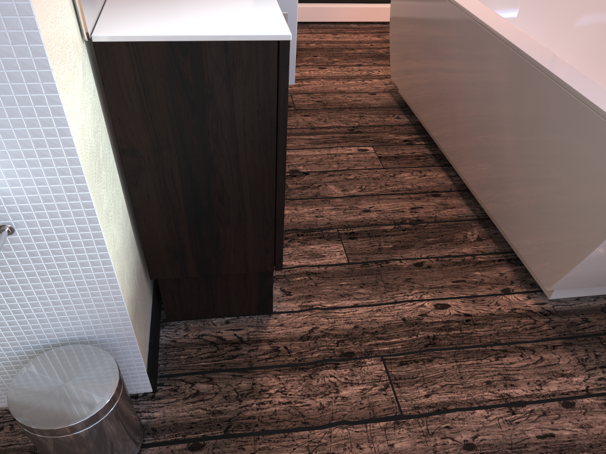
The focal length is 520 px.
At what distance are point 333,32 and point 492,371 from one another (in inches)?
119

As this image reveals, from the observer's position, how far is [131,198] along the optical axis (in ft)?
4.00

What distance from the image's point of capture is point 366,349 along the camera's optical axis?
155cm

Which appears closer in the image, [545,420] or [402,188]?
[545,420]

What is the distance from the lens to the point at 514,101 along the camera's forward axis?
1675mm

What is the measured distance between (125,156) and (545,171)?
1171mm

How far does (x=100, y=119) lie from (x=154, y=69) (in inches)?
5.7

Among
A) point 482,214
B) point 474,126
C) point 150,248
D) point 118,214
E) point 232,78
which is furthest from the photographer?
point 482,214

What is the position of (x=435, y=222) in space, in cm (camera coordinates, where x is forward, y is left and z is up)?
(204, -51, 10)

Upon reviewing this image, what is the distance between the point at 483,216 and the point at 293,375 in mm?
1085

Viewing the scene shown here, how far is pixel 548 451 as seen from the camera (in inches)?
52.5

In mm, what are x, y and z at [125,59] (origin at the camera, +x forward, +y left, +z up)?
(993, 336, 358)

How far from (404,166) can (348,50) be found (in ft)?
4.98

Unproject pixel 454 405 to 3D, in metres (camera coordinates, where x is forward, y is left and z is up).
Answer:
(1.42, -0.41, -0.43)

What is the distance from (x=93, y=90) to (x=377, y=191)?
54.7 inches

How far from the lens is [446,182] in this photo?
227 centimetres

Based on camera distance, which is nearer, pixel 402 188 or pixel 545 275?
pixel 545 275

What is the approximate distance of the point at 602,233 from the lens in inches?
52.4

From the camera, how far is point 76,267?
1.03 metres

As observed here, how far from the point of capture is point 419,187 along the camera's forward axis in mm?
2235

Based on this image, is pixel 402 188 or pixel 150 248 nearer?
pixel 150 248

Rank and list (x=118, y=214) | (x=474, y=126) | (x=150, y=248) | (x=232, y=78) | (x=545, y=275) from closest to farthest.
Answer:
(x=232, y=78) → (x=118, y=214) → (x=150, y=248) → (x=545, y=275) → (x=474, y=126)

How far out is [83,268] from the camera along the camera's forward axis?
1032 mm
